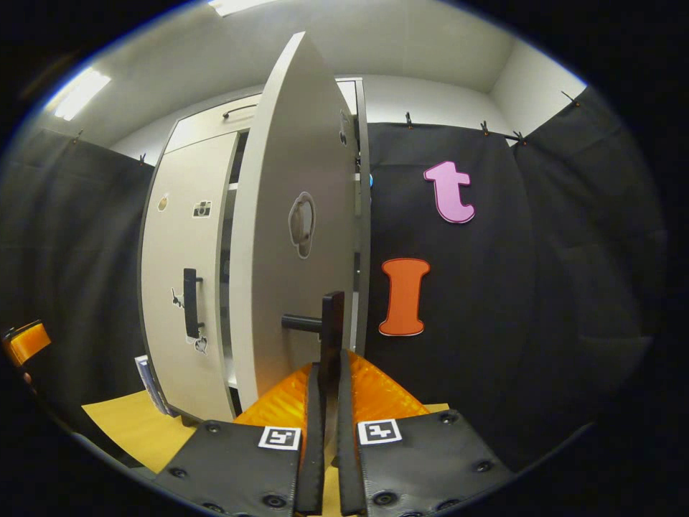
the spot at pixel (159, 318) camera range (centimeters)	39.2
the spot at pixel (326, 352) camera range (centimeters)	11.7
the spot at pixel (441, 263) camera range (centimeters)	81.0
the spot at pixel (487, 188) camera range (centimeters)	78.5
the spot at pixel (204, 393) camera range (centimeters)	38.0
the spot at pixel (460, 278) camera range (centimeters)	79.0
